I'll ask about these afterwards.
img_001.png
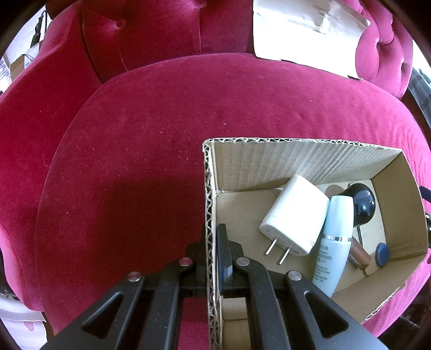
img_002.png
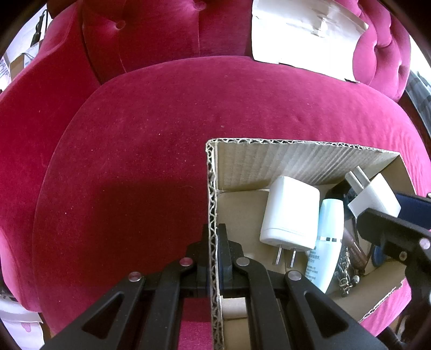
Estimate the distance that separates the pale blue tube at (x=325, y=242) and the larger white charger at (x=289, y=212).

4.5 cm

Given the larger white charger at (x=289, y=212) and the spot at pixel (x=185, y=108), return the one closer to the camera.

the larger white charger at (x=289, y=212)

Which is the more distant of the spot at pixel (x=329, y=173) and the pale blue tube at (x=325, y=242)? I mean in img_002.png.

the spot at pixel (x=329, y=173)

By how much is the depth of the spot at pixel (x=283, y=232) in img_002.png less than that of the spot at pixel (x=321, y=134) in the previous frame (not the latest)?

11.1 cm

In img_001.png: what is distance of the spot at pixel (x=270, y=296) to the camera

4.8 cm

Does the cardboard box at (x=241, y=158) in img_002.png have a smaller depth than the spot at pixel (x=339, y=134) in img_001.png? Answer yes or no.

yes

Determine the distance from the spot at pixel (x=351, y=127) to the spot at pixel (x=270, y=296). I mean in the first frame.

32.4 cm

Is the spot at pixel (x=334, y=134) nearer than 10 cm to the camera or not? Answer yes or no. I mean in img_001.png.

no

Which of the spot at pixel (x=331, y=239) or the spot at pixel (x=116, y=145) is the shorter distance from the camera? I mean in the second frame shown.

the spot at pixel (x=331, y=239)

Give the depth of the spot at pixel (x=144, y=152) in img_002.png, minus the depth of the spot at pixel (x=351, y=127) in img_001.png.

-4.1 cm

